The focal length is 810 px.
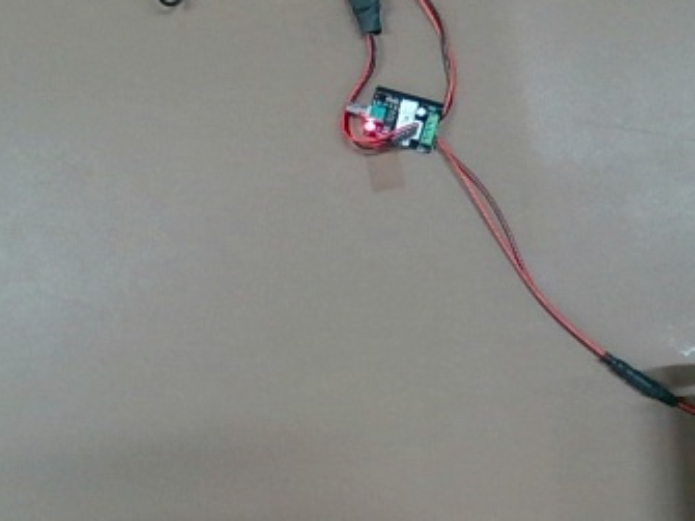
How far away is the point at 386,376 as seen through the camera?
22.55 inches

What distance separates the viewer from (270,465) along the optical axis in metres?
0.581

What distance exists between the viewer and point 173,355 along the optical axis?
593mm

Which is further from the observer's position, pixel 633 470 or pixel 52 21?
pixel 52 21

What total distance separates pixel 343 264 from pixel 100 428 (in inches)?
8.72

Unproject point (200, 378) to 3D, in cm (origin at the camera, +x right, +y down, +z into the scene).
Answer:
(-10.9, 8.8, 58.9)

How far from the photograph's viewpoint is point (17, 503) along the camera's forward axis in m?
0.605

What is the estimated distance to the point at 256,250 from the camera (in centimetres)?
58.7

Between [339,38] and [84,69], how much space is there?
18.9 cm

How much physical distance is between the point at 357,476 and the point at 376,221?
18.5 cm

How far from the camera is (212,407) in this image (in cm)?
58.8

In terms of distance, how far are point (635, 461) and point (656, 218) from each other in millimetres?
170

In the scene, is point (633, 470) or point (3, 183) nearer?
point (633, 470)

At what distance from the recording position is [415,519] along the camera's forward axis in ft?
1.860

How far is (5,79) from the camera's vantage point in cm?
61.4

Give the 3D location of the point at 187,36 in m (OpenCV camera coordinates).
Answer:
(-0.115, -0.159, 0.598)

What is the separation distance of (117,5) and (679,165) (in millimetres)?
414

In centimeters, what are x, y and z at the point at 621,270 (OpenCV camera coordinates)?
(19.0, 0.8, 55.6)

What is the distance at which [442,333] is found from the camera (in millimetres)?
569

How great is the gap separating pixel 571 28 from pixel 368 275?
0.717ft

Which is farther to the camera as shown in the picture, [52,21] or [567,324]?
[52,21]
